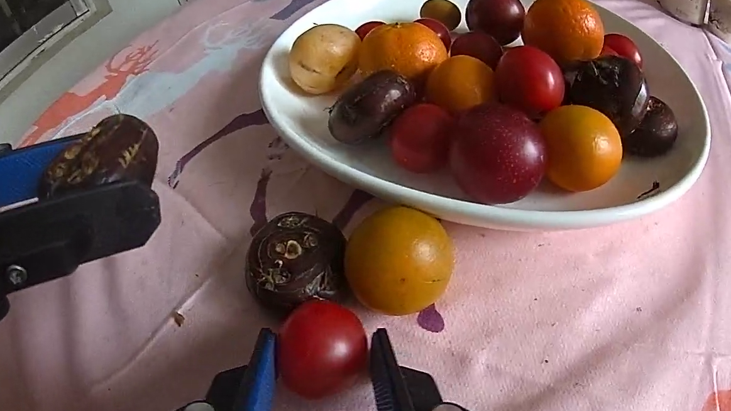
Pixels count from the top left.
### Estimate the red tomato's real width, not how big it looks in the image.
Roughly 1.1 inches

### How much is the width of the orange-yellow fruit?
Roughly 1.4 inches

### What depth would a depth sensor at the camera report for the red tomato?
Roughly 4.4 inches

